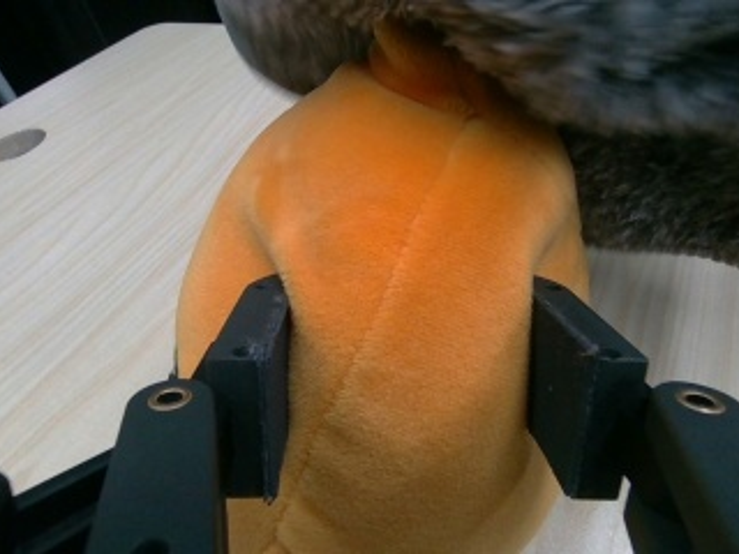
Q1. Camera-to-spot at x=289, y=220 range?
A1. ~9.5 cm.

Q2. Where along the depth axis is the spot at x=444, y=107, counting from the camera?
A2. ~12.2 cm.

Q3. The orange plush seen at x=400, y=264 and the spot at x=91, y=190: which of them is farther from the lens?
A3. The spot at x=91, y=190.

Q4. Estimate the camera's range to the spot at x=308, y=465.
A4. ~8.4 cm.

